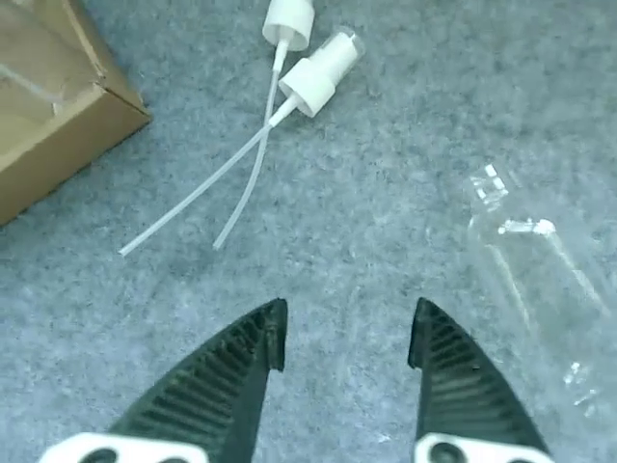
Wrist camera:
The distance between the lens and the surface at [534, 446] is 3.1 inches.
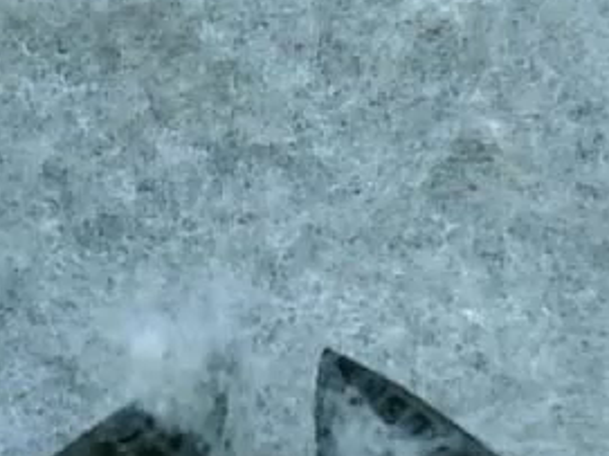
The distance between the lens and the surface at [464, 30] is 5.4 inches.
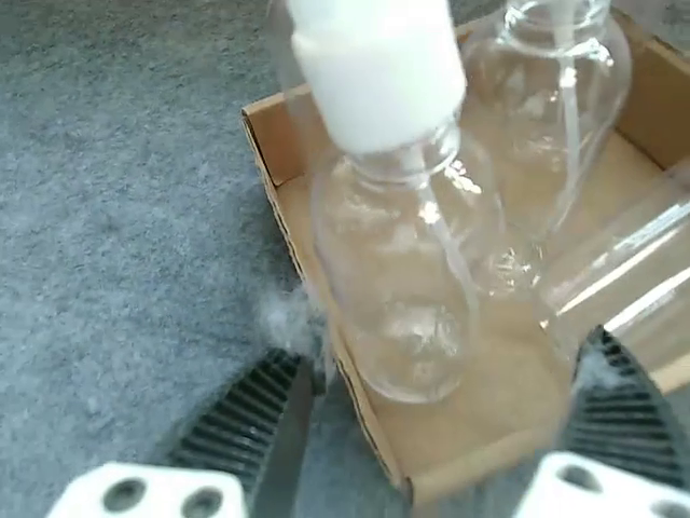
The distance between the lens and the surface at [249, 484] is 3.1 inches.
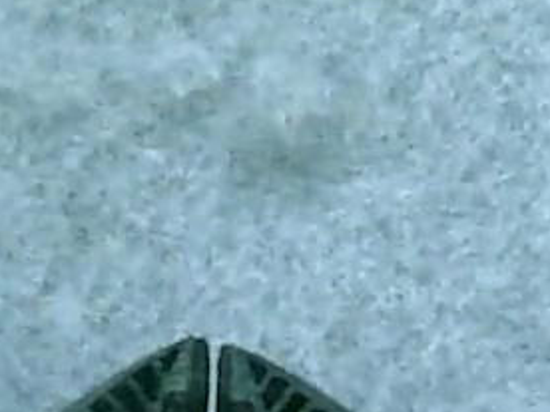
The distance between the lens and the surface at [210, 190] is 5.8 inches.
